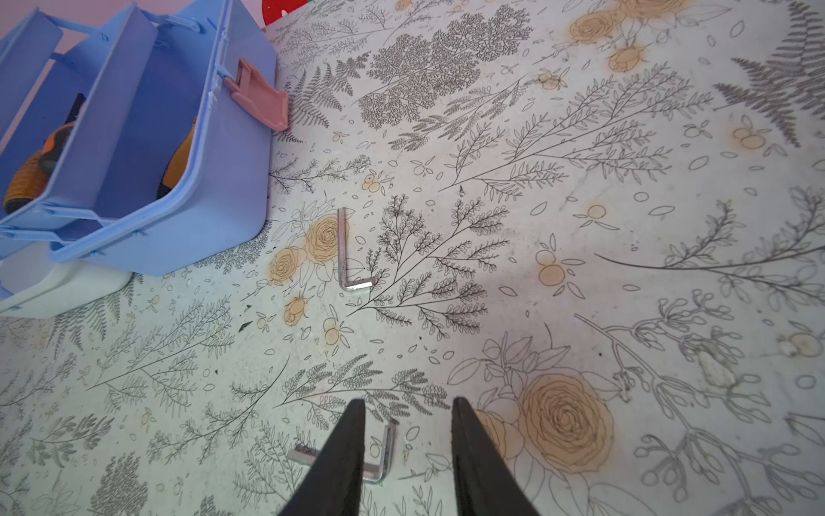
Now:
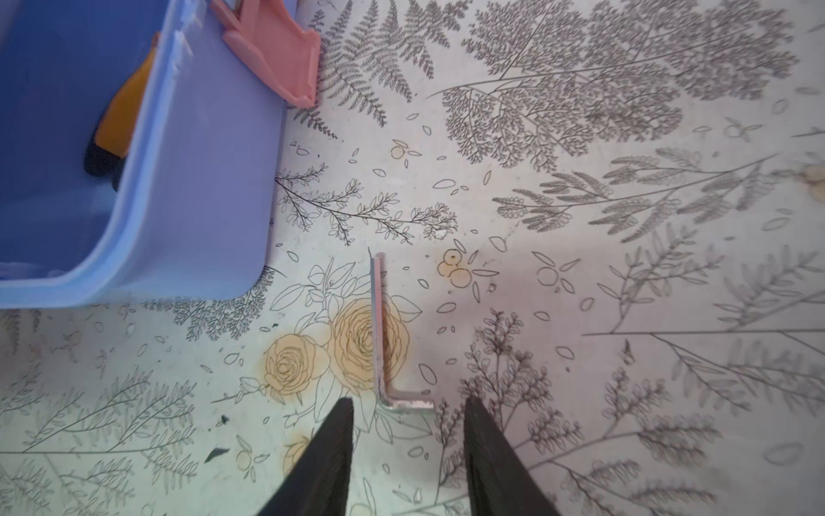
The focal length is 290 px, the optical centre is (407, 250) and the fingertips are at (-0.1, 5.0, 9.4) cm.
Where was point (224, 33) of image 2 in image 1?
[232, 94]
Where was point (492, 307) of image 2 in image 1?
[391, 195]
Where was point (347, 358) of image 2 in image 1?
[316, 249]
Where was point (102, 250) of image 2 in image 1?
[180, 184]
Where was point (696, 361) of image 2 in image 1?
[495, 182]
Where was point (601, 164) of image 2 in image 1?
[442, 108]
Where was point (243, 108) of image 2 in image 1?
[245, 131]
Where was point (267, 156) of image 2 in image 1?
[262, 162]
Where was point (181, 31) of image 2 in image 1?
[211, 91]
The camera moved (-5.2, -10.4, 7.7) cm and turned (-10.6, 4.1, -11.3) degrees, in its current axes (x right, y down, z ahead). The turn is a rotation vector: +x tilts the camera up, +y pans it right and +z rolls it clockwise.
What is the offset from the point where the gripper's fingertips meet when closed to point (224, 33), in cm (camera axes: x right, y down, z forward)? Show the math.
In image 1: (232, 94)
Lens distortion: small, but non-square pixels can throw off triangulation
Estimated depth ≈ 12.7 cm
Right of the camera ≈ -8.0 cm
Down from the camera ≈ -8.9 cm
Offset = (right, down, depth) − fingertips = (-8.0, -8.9, 12.7) − (-0.1, 5.0, 9.4) = (-7.9, -13.9, 3.3) cm
Between the fingers? no
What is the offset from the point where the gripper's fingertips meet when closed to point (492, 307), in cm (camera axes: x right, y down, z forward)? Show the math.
In image 1: (391, 195)
Lens distortion: small
Without the rotation = (391, 195) rotated by (10.6, -4.1, 11.3) degrees = (386, 132)
Shift in y = 132 − 307 = -175 px
Pixels from centre = 132 − 250 = -118 px
Depth = (focal length × move down − pixels from centre × move ahead) ÷ shift = (290 × (-10.4) − (-118) × 7.7) ÷ (-175) = (-3016 − (-908.6)) ÷ (-175) = -2107.4 ÷ (-175) = 12.0 cm
Right of the camera ≈ 3.5 cm
Down from the camera ≈ 2.2 cm
Offset = (right, down, depth) − fingertips = (3.5, 2.2, 12.0) − (-0.1, 5.0, 9.4) = (3.6, -2.8, 2.6) cm
Between the fingers? no
